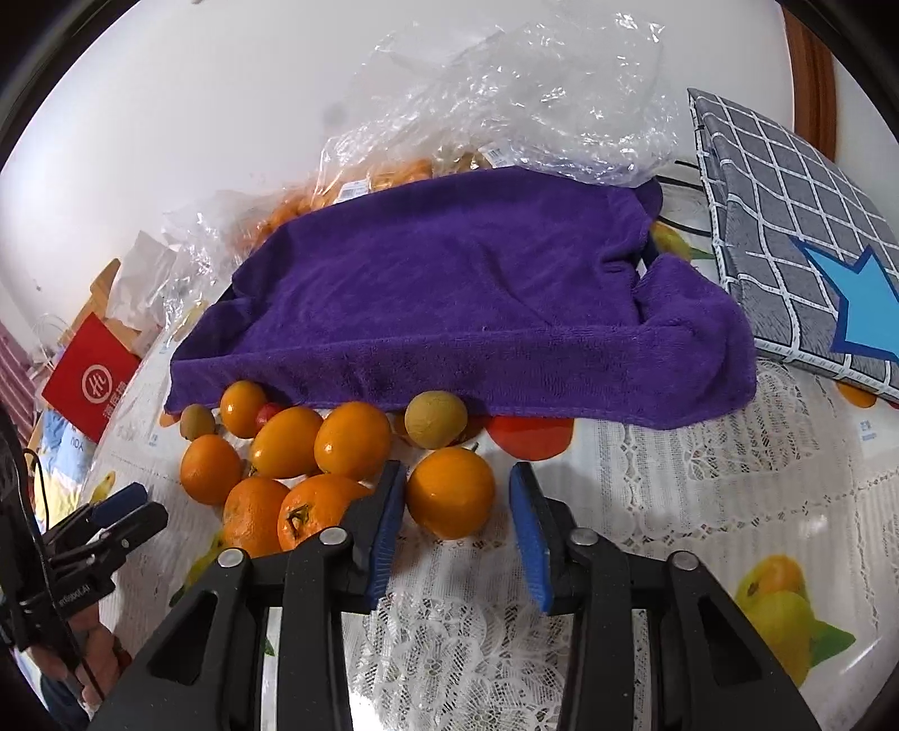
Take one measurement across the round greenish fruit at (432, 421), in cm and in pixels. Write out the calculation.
True size ≈ 2.8 cm
Opposite edges: (409, 444), (458, 398)
Apparent size = √((458 − 409)² + (444 − 398)²) = 67 px
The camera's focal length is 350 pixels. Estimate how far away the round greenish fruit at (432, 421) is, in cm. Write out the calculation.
Depth = focal length × true size / apparent size = 350 × 2.8 / 67 = 14.6 cm
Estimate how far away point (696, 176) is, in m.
0.233
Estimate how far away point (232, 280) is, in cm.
26.0
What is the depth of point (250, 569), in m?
0.059
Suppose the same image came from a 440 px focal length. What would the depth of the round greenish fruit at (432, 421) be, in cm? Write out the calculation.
Depth = focal length × true size / apparent size = 440 × 2.8 / 67 = 18.4 cm
